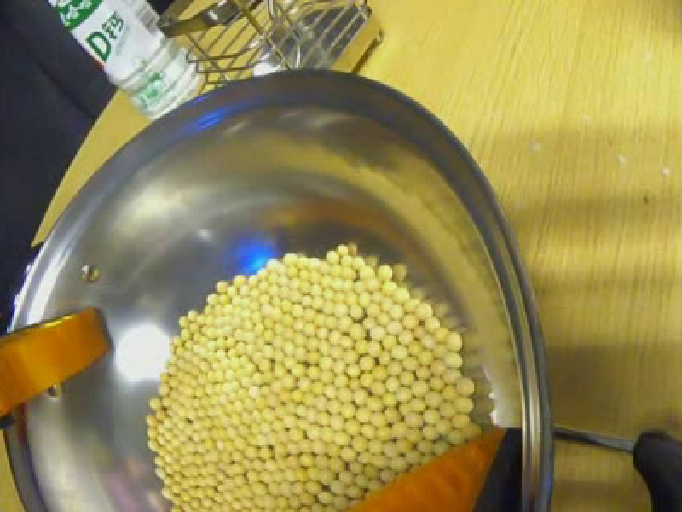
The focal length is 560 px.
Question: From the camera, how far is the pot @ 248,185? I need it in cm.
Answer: about 25.2 centimeters

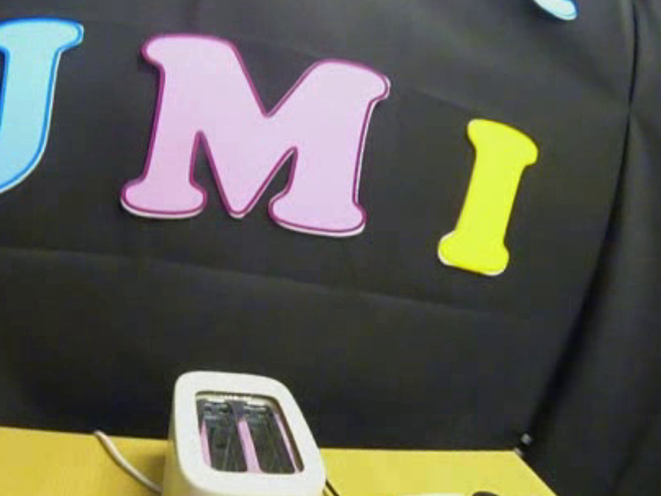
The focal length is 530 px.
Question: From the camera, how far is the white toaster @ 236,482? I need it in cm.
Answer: about 33.7 centimeters

